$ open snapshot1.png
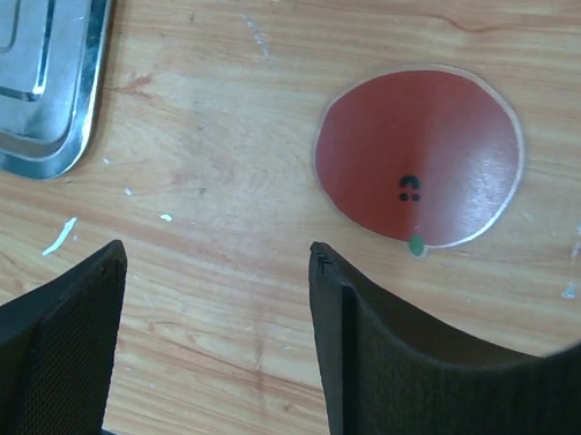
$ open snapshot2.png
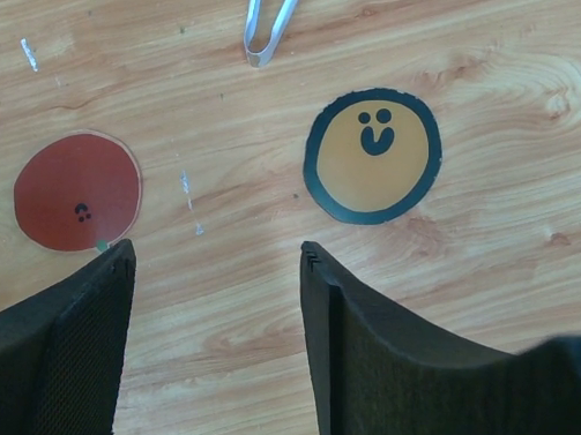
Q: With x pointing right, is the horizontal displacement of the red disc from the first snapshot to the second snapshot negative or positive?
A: negative
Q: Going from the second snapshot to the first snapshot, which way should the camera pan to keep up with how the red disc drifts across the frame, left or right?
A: right
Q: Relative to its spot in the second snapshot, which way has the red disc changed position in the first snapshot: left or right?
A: right
